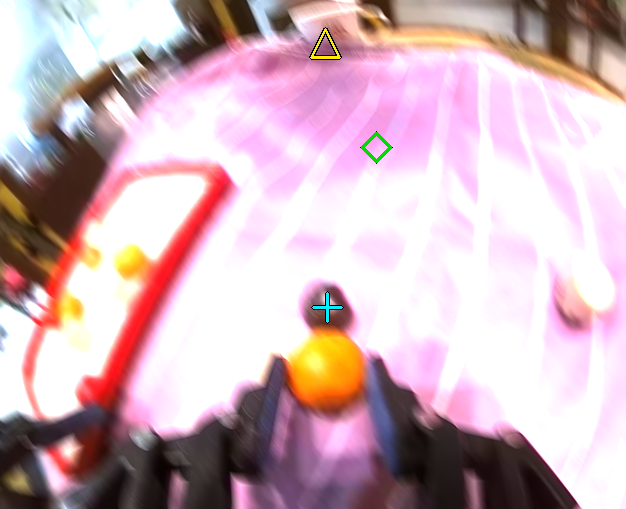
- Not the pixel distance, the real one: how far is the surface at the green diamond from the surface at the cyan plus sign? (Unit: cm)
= 15.0
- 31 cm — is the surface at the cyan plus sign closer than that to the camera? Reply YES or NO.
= YES
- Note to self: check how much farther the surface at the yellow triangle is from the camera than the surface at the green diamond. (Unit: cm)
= 12.0
